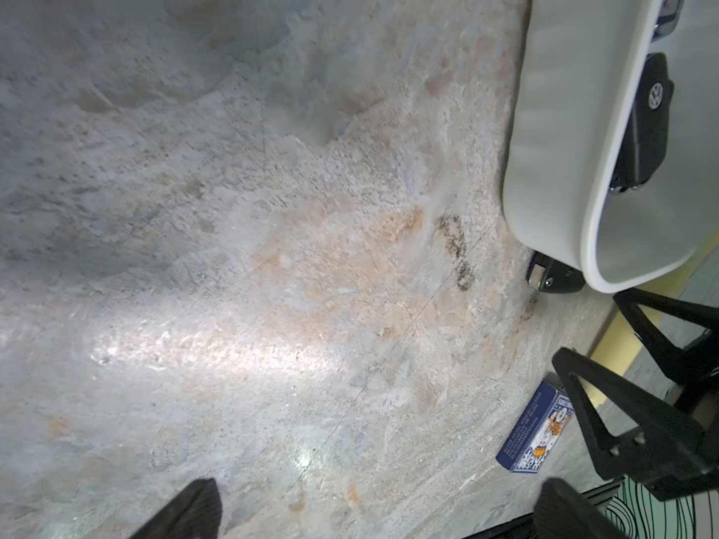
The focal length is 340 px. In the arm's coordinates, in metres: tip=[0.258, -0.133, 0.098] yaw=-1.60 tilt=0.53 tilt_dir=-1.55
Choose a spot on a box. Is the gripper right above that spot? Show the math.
Box: pixel (548, 411)
Spot straight below the gripper: (283, 340)
Error right in the image ≈ 0.232 m
Error up in the image ≈ -0.137 m
Image right, in the arm's axes = (cos(yaw), sin(yaw)) = (cos(-1.60), sin(-1.60)) = (-0.029, -1.000)
Image up, in the arm's axes = (-sin(yaw), cos(yaw)) = (1.000, -0.029)
Move = error right * image right + error up * image up = 0.232 * (-0.029, -1.000) + (-0.137) * (1.000, -0.029) = (-0.144, -0.228) m
New position = tip + move = (0.258, -0.133) + (-0.144, -0.228) = (0.114, -0.361) m
Length of the move = sqrt((-0.144)^2 + (-0.228)^2) = 0.270 m
Lined up (within 0.02 m)? 0.270 >= 0.02, so no
